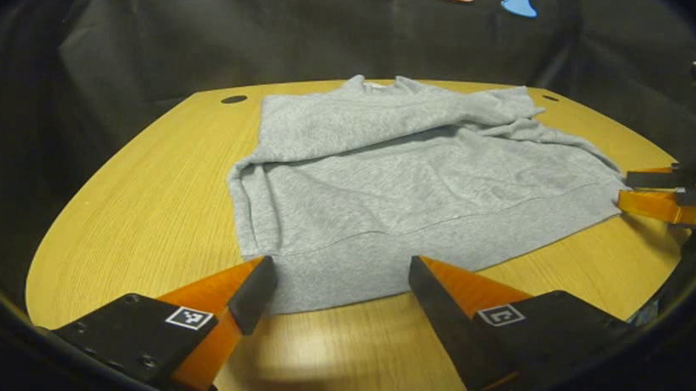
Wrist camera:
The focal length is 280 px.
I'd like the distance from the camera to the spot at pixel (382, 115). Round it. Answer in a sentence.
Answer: The distance between the lens and the spot at pixel (382, 115) is 29 centimetres.
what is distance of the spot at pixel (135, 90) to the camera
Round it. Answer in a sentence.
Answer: Relative to the camera, the spot at pixel (135, 90) sits at a depth of 48 centimetres.
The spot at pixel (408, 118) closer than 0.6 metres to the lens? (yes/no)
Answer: yes
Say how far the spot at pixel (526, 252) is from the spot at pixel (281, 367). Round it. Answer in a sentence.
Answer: Taking depth into account, the spot at pixel (526, 252) and the spot at pixel (281, 367) are 17 centimetres apart.
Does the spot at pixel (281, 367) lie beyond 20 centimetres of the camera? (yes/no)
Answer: no
